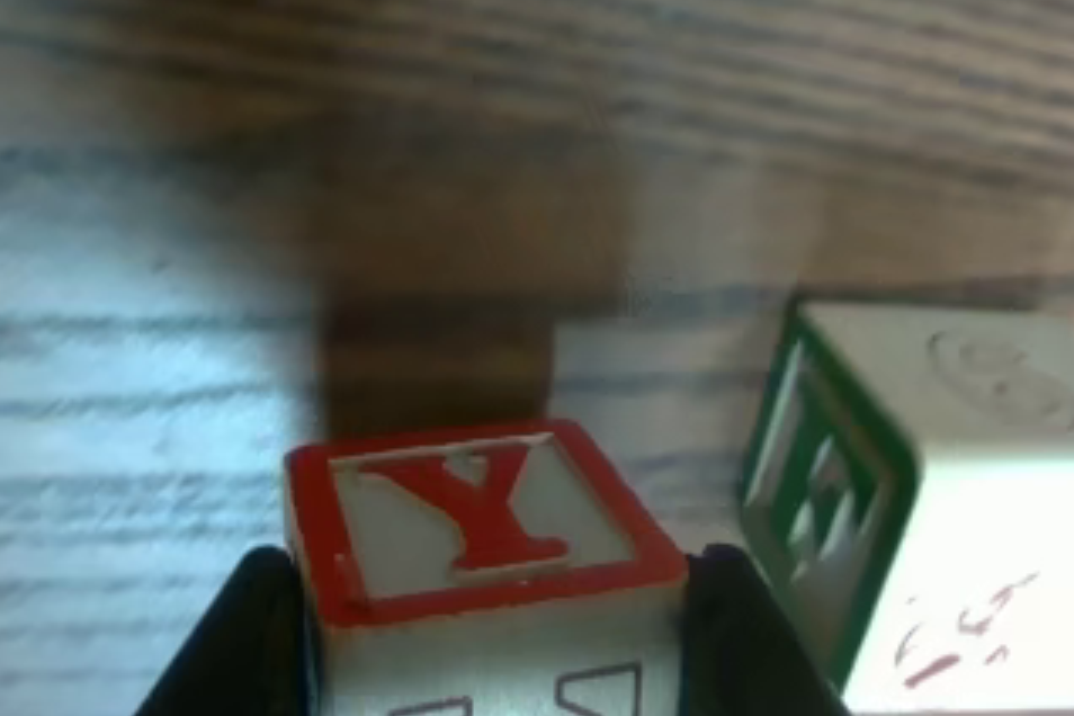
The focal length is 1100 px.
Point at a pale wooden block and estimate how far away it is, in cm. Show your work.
Pixel: (491, 562)
Edge pixels: (317, 629), (675, 623)
Size in pixels = sqrt((675 - 317)^2 + (629 - 623)^2) = 358 px
Physical size: about 2.8 cm
Distance from the camera = focal length * physical size / size in pixels = 1100 * 2.8 / 358 = 8.6 cm
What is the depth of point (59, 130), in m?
0.10
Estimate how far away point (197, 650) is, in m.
0.07
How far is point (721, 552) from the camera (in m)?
0.09
